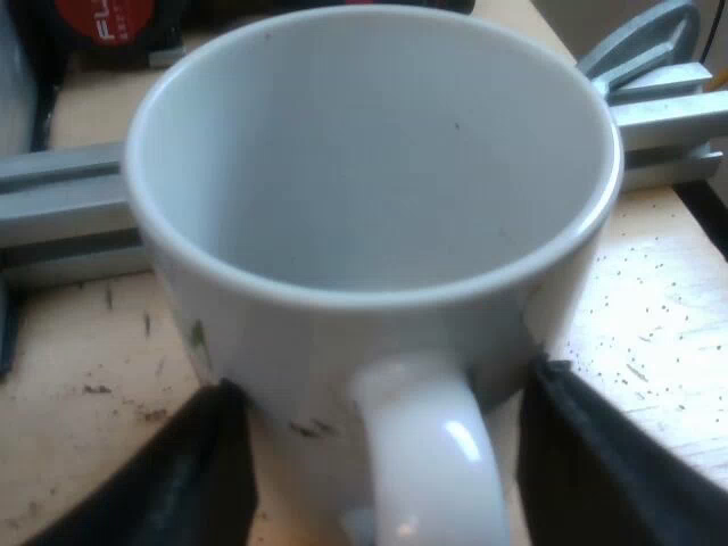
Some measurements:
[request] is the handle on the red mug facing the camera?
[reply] The handle does face the camera, but the mug is white, not red.
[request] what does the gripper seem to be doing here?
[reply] It looks to be lining up its dark fingers around a mug's handle, probably to grasp it.
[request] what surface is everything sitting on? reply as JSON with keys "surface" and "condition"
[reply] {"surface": "light wooden tabletop", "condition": "marked and scuffed"}
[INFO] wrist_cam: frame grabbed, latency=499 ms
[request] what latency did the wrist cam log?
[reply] 499 ms
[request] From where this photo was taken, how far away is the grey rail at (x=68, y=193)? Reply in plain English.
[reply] Relative to the camera, the grey rail at (x=68, y=193) sits at a depth of 200 mm.
